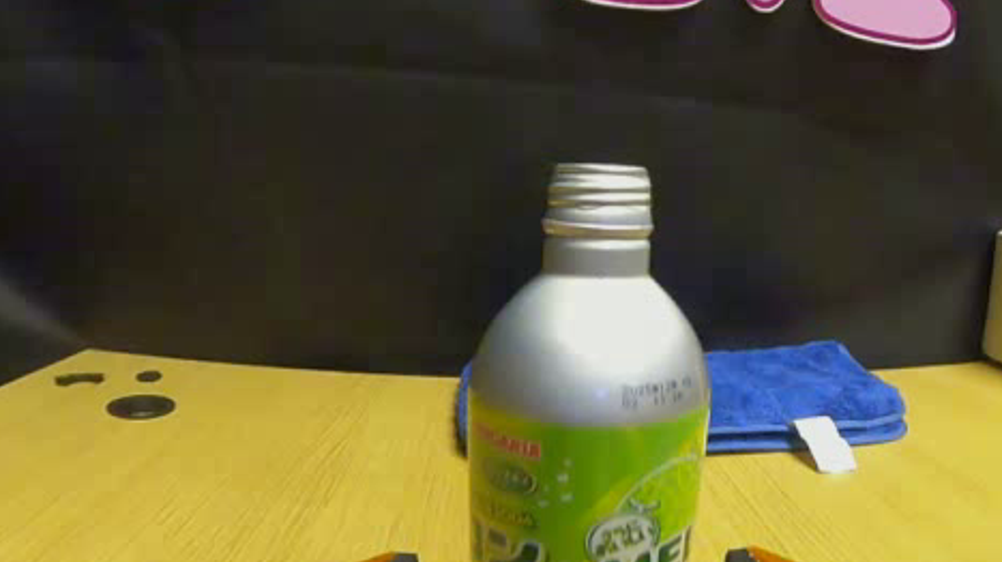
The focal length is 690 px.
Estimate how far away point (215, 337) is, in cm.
50.0
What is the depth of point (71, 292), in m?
0.466
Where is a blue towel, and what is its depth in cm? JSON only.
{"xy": [779, 387], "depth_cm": 47.6}
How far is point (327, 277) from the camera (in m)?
0.495
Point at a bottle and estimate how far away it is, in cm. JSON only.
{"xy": [588, 370], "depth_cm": 13.8}
